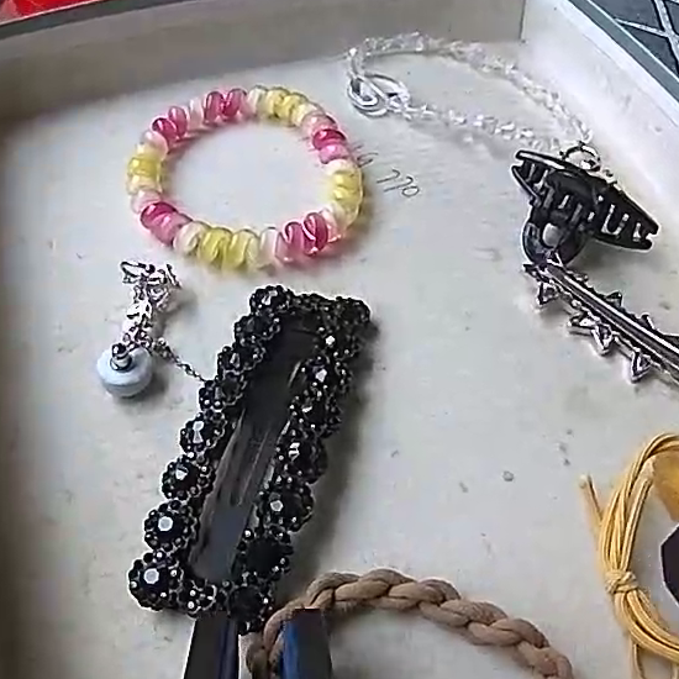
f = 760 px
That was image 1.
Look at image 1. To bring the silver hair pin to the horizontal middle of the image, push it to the right.
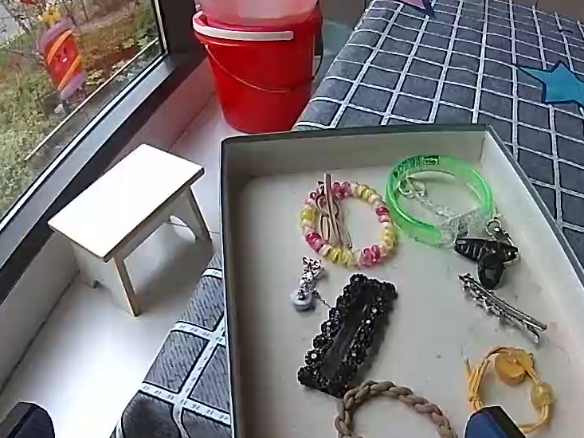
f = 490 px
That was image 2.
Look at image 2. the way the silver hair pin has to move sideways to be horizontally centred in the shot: left.
